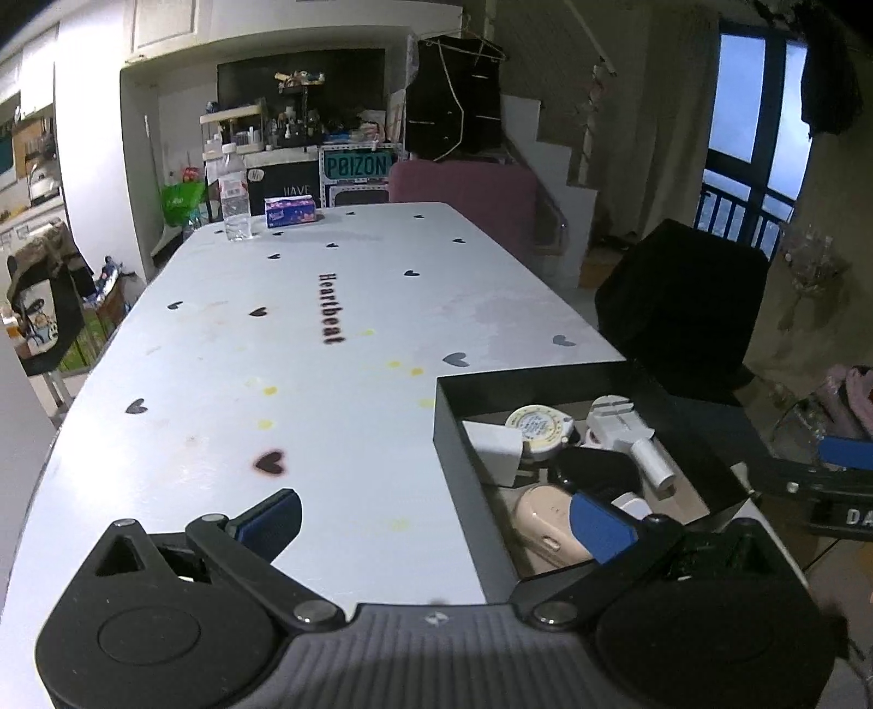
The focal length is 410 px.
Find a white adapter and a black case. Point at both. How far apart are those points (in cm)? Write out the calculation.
White adapter: at (500, 448), depth ≈ 28.9 cm
Black case: at (595, 472), depth ≈ 29.2 cm
Gap across the image ≈ 7.9 cm
Depth gap = 29.2 - 28.9 = 0.3 cm
Total distance = √(gap across the image² + depth gap²) = √(7.9² + 0.3²) = 7.9 cm
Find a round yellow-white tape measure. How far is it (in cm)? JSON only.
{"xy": [538, 426], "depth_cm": 33.0}
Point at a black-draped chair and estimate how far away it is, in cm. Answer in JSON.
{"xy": [682, 317], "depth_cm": 91.2}
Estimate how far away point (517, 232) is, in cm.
188.2
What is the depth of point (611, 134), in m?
2.15
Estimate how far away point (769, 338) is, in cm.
164.5
